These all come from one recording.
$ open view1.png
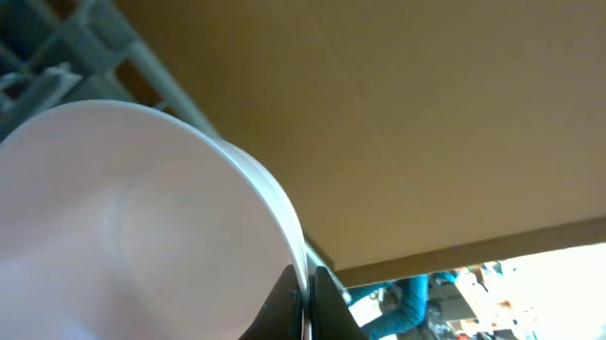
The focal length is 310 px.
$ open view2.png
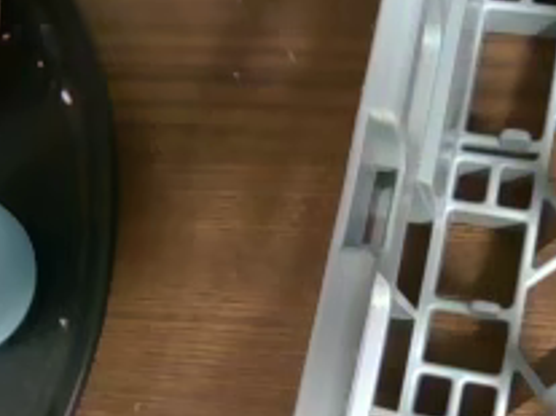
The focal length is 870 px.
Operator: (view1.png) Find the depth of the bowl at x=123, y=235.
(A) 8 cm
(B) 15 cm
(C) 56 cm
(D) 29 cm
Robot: B
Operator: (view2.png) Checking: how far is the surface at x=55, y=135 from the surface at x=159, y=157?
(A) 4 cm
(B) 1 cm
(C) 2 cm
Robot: A
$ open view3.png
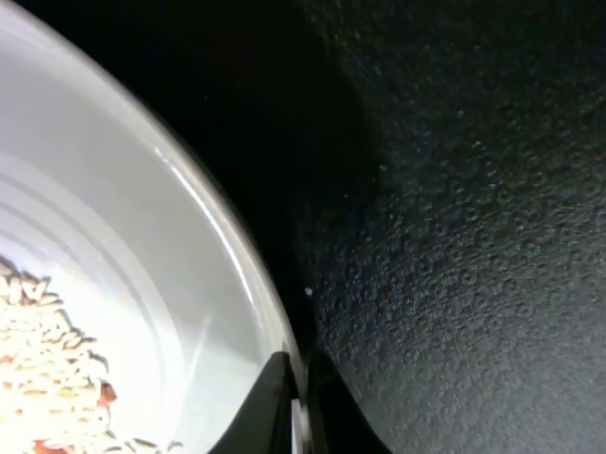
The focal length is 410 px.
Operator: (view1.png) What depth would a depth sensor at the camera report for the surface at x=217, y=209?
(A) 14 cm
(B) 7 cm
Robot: A
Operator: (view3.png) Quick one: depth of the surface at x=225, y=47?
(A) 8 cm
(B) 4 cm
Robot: A
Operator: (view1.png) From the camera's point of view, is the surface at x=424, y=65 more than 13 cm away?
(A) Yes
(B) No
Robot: A
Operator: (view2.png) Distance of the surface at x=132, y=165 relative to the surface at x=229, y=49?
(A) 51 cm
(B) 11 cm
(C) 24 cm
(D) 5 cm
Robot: D
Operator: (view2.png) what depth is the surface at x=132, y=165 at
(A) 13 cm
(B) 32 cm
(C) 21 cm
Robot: B
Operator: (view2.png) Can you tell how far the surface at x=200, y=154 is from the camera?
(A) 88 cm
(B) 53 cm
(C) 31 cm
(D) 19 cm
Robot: C
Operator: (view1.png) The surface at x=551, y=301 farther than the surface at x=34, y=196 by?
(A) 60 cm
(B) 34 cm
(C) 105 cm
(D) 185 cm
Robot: D
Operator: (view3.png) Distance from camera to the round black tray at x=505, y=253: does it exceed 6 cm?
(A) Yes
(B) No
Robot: A
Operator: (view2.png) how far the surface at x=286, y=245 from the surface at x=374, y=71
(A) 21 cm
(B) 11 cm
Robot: B
